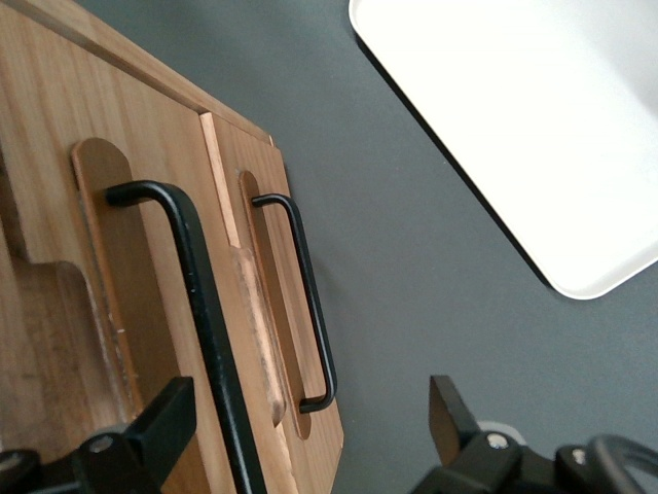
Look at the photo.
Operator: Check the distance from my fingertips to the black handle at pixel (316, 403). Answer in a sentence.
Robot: Measured from the fingertips, the black handle at pixel (316, 403) is 0.161 m away.
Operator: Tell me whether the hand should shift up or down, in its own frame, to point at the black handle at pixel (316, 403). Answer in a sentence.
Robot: In the gripper frame, the vertical direction toward the black handle at pixel (316, 403) is down.
